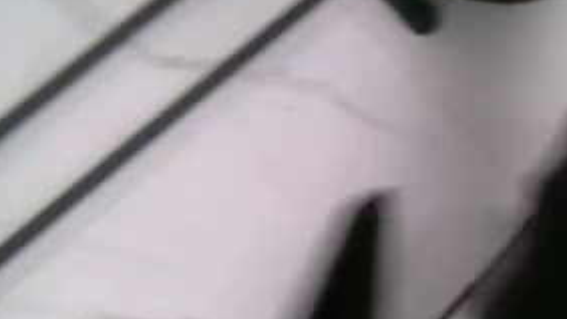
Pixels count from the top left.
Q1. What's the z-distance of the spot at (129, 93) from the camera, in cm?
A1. 92.7 cm.

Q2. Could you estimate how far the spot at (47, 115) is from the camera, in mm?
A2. 938 mm.

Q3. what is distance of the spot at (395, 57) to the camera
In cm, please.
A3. 86.6 cm.

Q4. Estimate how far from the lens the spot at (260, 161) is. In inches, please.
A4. 33.7 in.

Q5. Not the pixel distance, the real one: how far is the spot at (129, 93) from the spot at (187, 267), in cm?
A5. 25.5 cm.

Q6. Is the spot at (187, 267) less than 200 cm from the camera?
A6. Yes.

